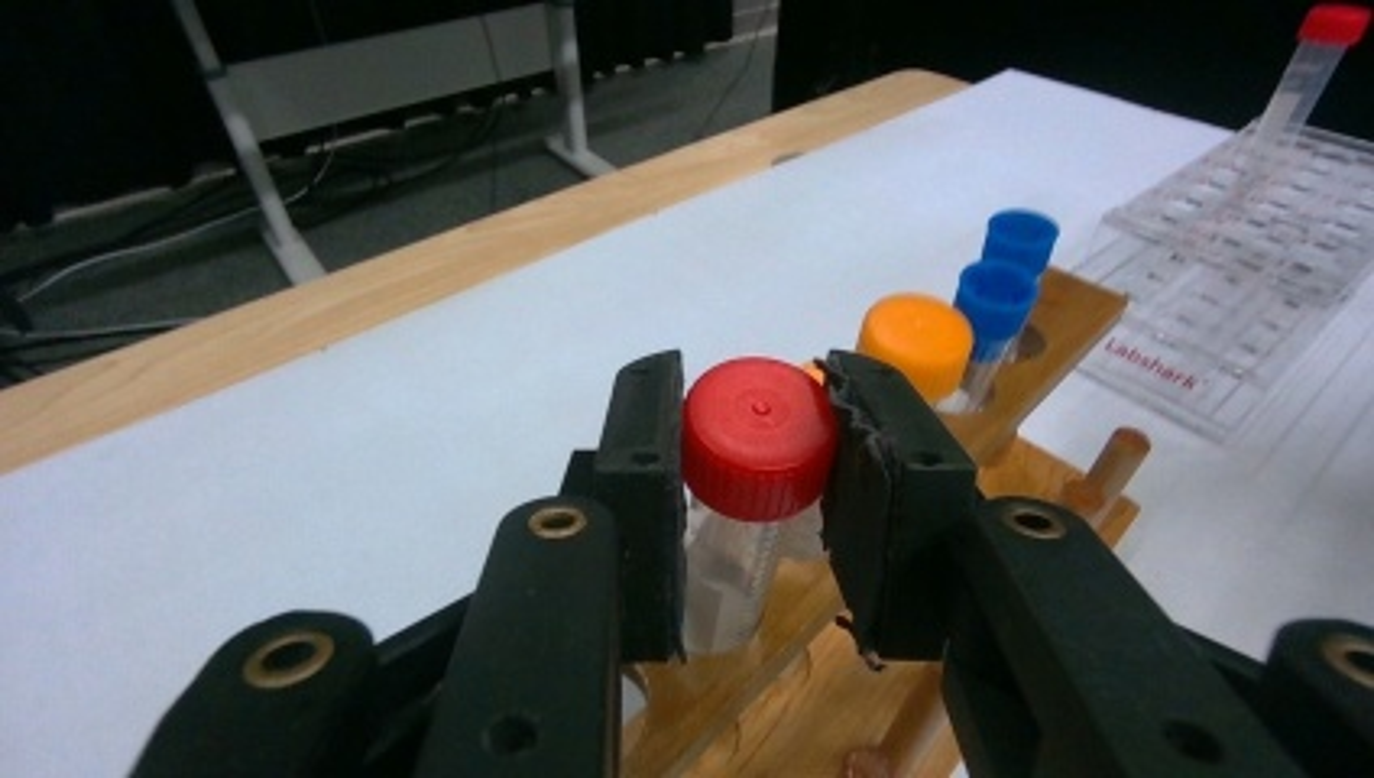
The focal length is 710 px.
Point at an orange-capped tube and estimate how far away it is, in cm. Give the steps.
Location: (912, 332)
Edges: (875, 306), (964, 371)
Size in pixels = √((964 − 875)² + (371 − 306)²) = 110 px
Real size ≈ 2.1 cm
Depth = focal length × real size ÷ size in pixels = 710 × 2.1 ÷ 110 = 13.6 cm
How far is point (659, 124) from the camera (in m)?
2.108
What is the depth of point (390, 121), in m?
2.014
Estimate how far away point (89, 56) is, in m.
1.553
